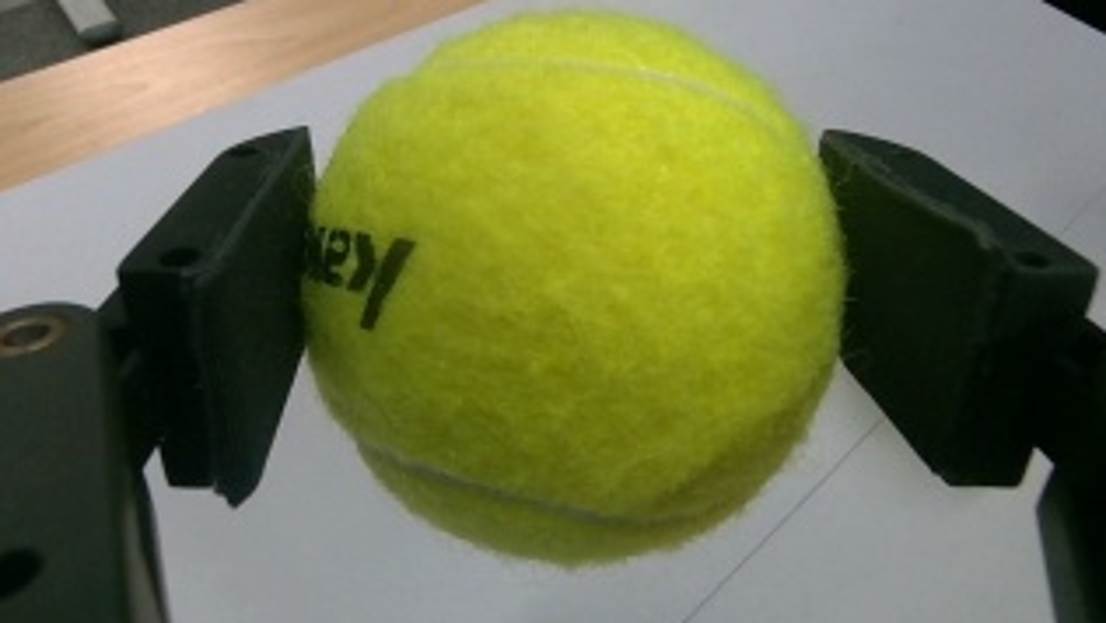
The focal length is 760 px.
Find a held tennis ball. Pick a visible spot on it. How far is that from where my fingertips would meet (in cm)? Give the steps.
Where the fingertips would meet: at (547, 215), depth: about 10.8 cm
Held tennis ball: at (572, 281), depth: about 7.9 cm
Ahead = object depth - fingertip depth = 7.9 - 10.8 = -2.9 cm
Right of the fingertips: about 0.1 cm
Down from the fingertips: about 0.8 cm
Distance = sqrt(ahead^2 + right^2 + down^2) = sqrt((-2.9)^2 + 0.1^2 + 0.8^2) = 3.0 cm
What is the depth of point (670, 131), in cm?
8.4
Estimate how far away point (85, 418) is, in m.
0.06
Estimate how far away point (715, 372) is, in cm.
8.1
